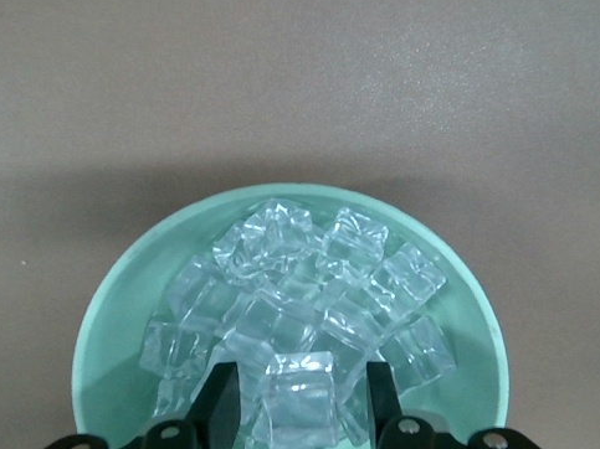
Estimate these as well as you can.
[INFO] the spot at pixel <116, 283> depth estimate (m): 0.150
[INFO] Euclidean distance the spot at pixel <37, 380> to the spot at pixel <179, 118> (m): 0.129
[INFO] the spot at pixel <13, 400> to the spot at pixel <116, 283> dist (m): 0.111
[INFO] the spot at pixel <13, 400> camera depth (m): 0.217
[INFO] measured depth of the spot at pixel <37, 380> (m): 0.214
